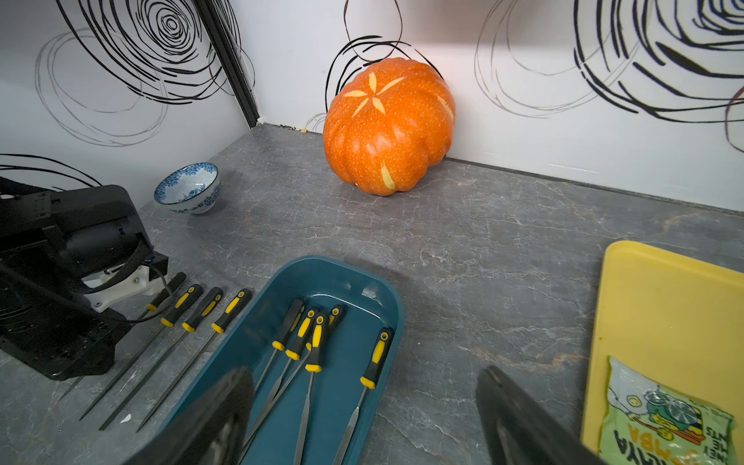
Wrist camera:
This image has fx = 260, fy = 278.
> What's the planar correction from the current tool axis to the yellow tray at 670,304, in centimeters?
Right by 34.0 cm; down by 11.0 cm.
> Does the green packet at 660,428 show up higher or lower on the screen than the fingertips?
Lower.
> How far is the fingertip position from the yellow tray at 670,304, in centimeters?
About 39.4 cm.
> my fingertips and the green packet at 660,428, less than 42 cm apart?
yep
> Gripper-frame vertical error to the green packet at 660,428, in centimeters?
Down by 15.4 cm.
